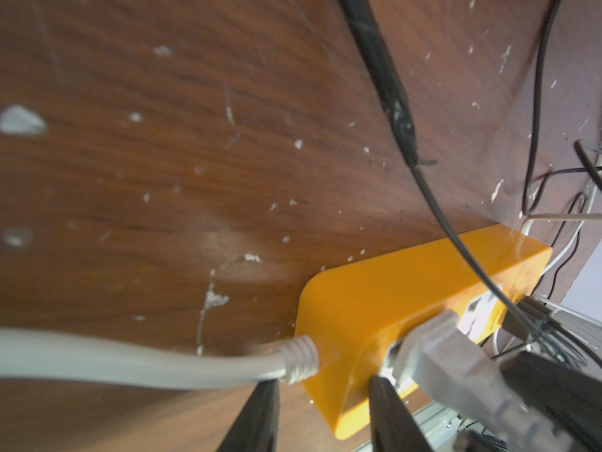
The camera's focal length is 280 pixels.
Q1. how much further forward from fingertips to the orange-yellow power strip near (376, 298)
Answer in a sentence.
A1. Depth-wise, along the approach, the orange-yellow power strip near (376, 298) lies in front of the fingers by 12 mm.

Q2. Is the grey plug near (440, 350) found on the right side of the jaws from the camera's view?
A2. Yes.

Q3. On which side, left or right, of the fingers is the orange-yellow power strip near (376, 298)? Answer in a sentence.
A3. Relative to the end effector, the orange-yellow power strip near (376, 298) falls on the right.

